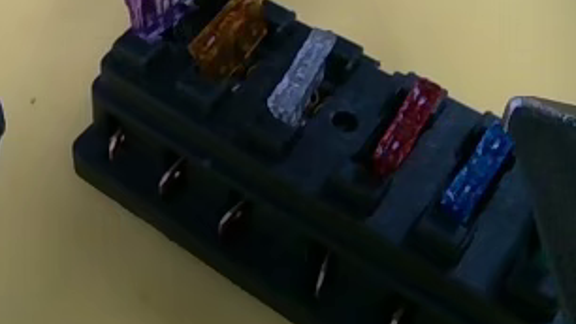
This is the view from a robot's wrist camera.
Prompt: What is the length of the amber fuse at its widest or tallest, whichever is longer? I need it in cm.
Response: ~1.9 cm

Prompt: Report the depth value at the amber fuse. I need it in cm.
Response: ~13.2 cm

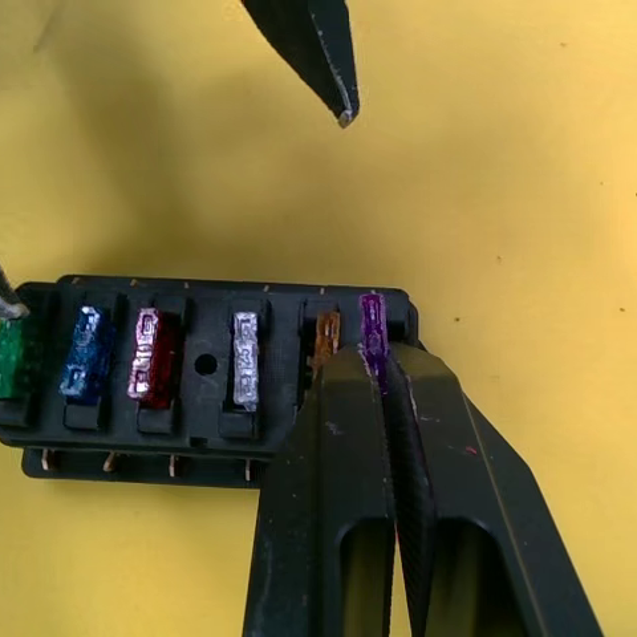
Prompt: What is the length of the blue fuse at (84, 351) at its widest or tallest, whichever is longer? I need it in cm.
Response: ~2.0 cm

Prompt: Report the depth value at the blue fuse at (84, 351). I need it in cm.
Response: ~10.3 cm

